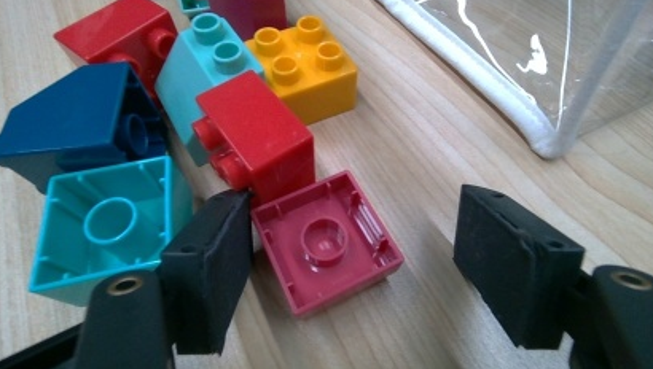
- camera to the spot at pixel (x=392, y=135) distance pls
[centimeters] Roughly is fine. Number only.
= 13
- How far does the teal brick located at (x=109, y=225) sit from the upside-down red brick located at (x=327, y=239)? [centimeters] Roughly is fine. Number only.
= 6
- distance camera the spot at pixel (x=464, y=31)
[centimeters] Roughly is fine. Number only.
= 16
- The spot at pixel (x=558, y=244) and the upside-down red brick located at (x=327, y=239): how much farther off is the second one? [centimeters] Roughly is fine. Number only.
= 4
- Does the teal brick located at (x=109, y=225) sit beyond the 20 cm mark from the camera? True or false?
= False.
- Between the spot at pixel (x=464, y=31) and the spot at pixel (x=414, y=269), what's the distance? [centimeters] Roughly is fine. Number only.
= 12
- Quick one: depth of the spot at pixel (x=59, y=11)? [centimeters] Roughly is fine. Number only.
= 17
